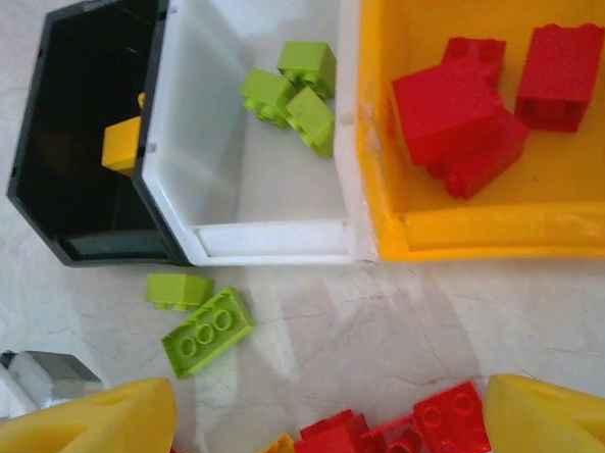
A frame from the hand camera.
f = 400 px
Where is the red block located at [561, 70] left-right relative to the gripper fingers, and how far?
Right: 4.4 in
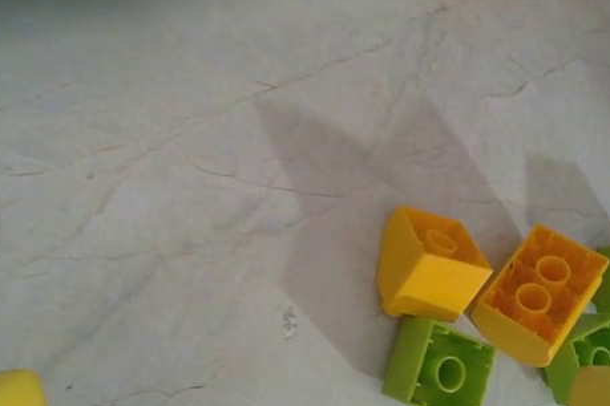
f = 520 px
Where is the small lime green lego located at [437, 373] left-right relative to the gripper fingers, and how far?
Right: 2.0 in
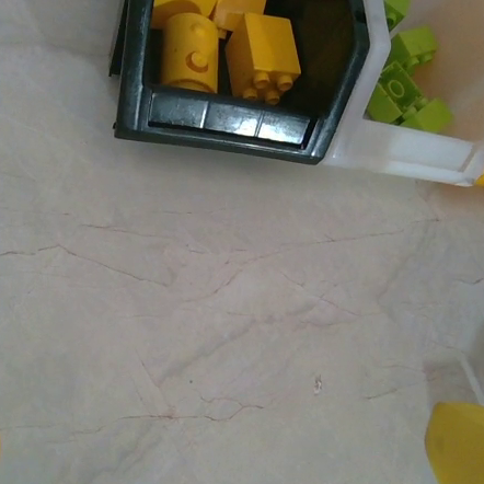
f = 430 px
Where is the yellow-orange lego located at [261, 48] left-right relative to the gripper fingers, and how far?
Right: 1.2 in
